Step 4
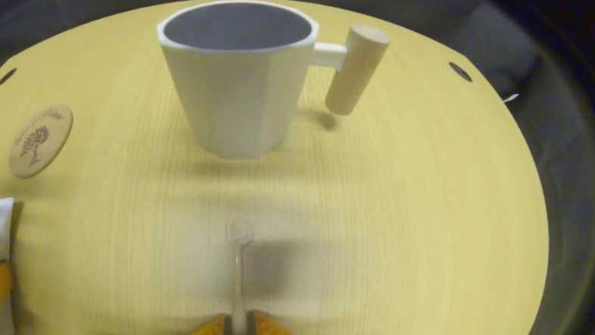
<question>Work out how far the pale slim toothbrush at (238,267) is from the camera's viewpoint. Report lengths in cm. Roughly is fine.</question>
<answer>15</answer>
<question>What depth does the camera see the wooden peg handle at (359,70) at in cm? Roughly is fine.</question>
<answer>15</answer>
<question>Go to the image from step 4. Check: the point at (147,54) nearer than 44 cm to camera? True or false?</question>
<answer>true</answer>
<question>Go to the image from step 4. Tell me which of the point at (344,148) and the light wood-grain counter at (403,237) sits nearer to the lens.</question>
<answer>light wood-grain counter at (403,237)</answer>
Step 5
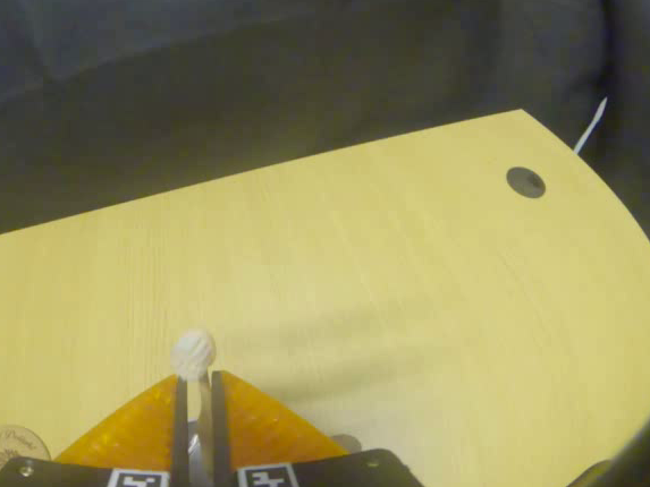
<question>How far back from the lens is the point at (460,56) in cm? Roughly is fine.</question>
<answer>45</answer>
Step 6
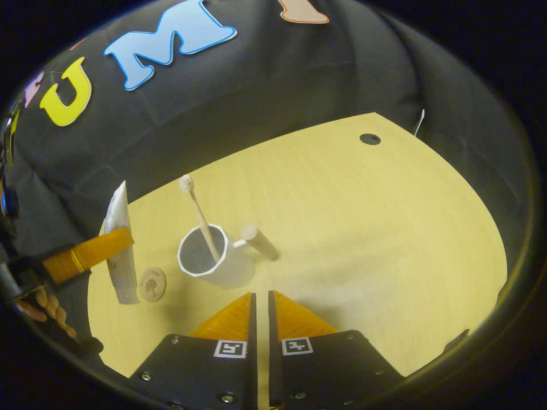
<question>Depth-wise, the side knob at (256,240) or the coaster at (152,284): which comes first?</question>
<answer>side knob</answer>
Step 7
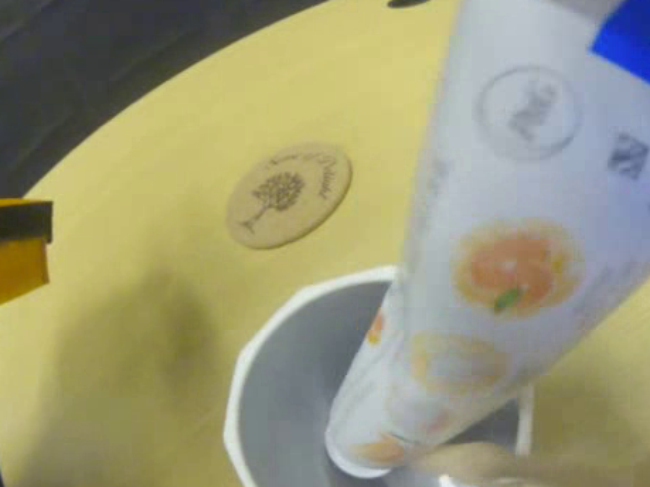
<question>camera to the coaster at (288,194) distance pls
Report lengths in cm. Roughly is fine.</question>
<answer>37</answer>
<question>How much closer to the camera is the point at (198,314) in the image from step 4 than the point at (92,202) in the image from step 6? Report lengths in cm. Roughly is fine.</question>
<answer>46</answer>
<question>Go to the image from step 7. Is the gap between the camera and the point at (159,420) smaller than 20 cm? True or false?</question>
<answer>false</answer>
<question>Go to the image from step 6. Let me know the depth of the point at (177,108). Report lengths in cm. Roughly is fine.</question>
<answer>41</answer>
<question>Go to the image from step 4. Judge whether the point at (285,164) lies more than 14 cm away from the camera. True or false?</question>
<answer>true</answer>
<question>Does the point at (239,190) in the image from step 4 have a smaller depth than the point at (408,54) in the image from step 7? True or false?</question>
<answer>true</answer>
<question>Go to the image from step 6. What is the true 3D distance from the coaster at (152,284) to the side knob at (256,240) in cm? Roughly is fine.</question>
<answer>28</answer>
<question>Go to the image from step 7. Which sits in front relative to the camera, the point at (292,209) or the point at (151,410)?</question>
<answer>point at (151,410)</answer>
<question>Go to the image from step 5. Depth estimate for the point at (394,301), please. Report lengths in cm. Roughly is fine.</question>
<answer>32</answer>
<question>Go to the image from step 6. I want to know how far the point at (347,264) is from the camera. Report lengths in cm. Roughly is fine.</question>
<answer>25</answer>
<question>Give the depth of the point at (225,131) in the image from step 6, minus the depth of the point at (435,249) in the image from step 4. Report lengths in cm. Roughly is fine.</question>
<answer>30</answer>
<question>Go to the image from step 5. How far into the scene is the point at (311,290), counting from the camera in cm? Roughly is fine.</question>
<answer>33</answer>
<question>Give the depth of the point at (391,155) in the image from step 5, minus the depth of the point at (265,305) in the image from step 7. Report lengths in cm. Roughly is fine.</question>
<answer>15</answer>
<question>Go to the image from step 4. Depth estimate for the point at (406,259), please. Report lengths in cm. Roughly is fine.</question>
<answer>18</answer>
